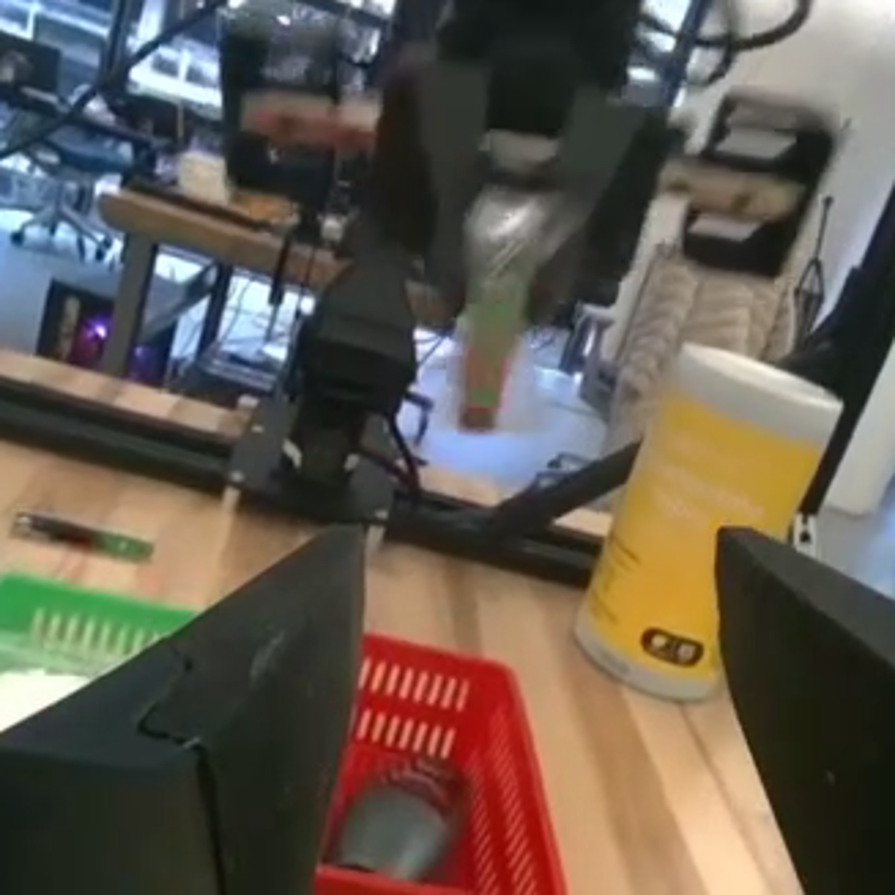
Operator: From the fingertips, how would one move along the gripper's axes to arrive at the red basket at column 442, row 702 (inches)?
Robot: Left 1.1 inches; down 8.9 inches; forward 10.3 inches
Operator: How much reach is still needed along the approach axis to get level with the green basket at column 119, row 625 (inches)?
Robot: 9.2 inches
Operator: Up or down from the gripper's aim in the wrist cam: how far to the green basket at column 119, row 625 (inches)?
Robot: Down 6.5 inches
